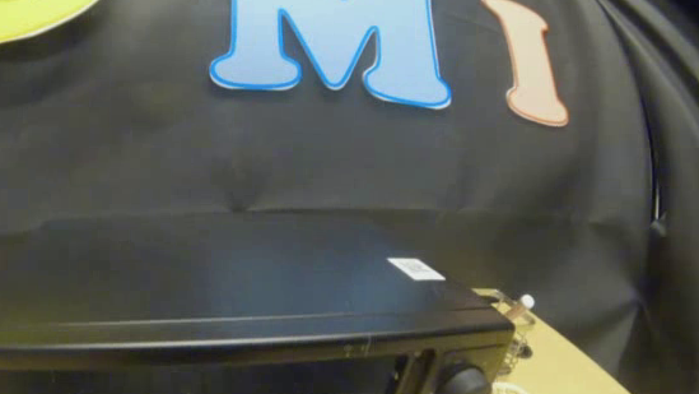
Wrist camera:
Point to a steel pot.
not in the image
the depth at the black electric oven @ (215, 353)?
0.16 metres
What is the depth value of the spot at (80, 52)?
0.40 metres
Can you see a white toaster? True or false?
false
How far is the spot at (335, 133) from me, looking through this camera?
0.55 metres
